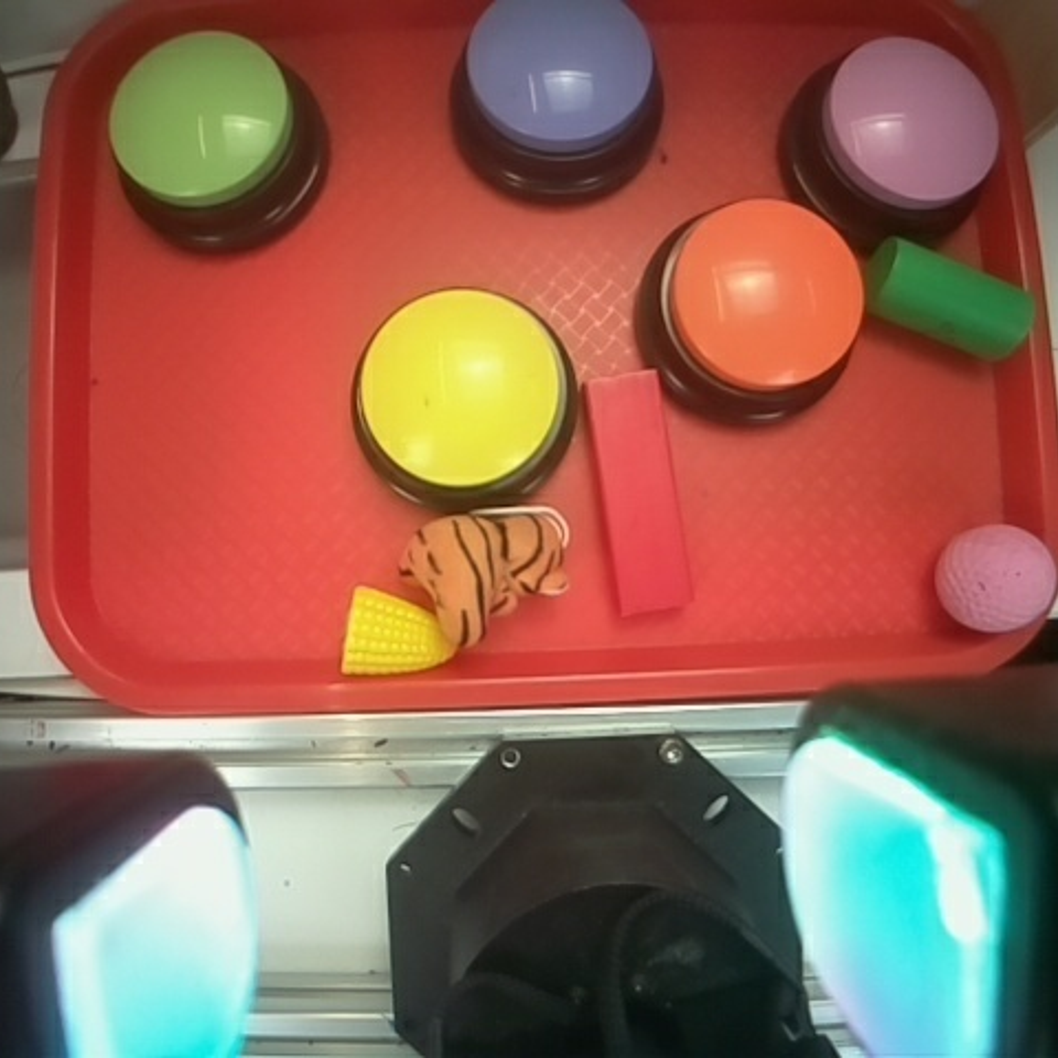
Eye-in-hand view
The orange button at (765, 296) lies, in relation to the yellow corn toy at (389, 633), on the right side of it in the image.
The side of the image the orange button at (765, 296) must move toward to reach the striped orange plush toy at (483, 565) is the left.
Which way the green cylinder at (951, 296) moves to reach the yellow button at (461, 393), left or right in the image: left.
